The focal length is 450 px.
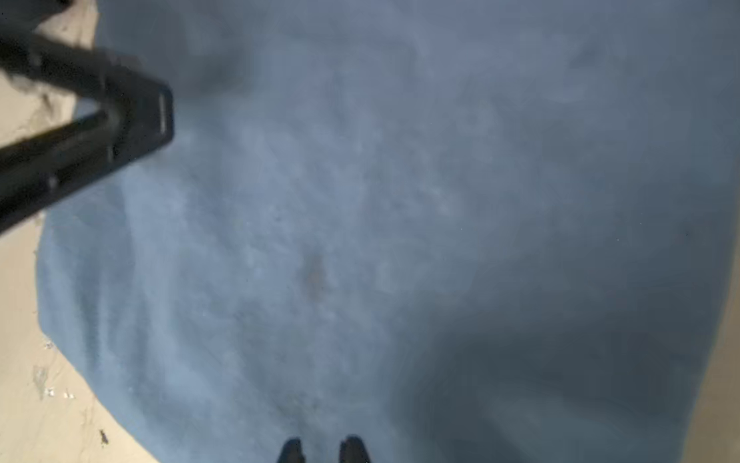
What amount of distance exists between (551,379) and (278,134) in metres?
0.090

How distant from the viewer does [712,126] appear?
3.61 inches

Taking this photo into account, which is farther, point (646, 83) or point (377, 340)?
point (377, 340)

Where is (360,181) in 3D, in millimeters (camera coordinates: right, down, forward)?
(-3, -12, 116)

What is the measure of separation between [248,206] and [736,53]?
113mm

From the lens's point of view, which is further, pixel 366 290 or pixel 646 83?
pixel 366 290

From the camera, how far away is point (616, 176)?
3.79 inches

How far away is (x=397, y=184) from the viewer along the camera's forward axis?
0.112 m

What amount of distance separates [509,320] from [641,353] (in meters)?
0.025

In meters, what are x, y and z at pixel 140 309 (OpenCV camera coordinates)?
(-0.089, 0.028, 0.164)

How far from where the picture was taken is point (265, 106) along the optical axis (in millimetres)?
129

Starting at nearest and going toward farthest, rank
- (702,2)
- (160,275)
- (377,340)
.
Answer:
(702,2), (377,340), (160,275)

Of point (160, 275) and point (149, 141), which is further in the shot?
point (160, 275)

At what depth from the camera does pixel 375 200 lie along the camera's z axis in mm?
114

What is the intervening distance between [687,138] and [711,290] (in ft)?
0.094

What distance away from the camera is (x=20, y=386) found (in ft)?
0.768

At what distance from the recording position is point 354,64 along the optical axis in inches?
4.64

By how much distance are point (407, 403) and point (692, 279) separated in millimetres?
65

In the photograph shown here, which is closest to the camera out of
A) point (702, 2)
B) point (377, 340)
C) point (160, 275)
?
point (702, 2)

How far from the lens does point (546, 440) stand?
0.104 m

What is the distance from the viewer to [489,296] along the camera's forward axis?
0.349ft

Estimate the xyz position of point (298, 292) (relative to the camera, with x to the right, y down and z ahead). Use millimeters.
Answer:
(-20, 16, 123)

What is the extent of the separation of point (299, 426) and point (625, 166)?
10.1 cm
